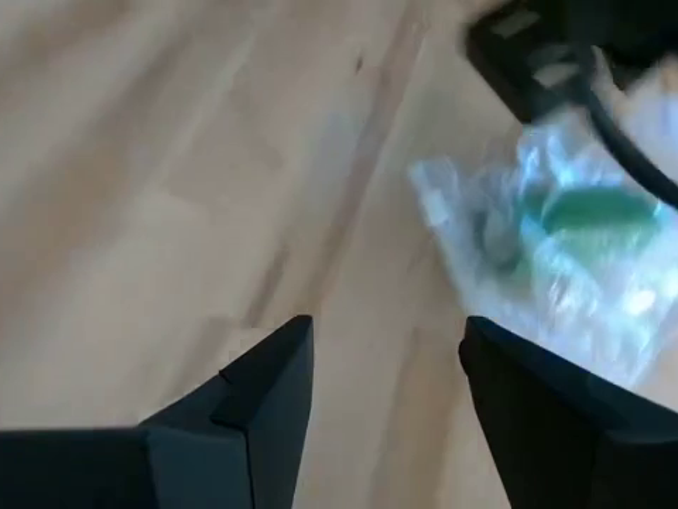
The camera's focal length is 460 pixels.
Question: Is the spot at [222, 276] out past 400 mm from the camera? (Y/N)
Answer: N

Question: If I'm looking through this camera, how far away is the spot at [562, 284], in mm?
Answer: ~260 mm

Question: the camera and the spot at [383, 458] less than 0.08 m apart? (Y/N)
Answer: N

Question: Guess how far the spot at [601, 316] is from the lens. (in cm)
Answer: ~26.0 cm

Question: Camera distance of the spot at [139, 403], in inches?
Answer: ~6.6 in

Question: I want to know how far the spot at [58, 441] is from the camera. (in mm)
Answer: ~36 mm

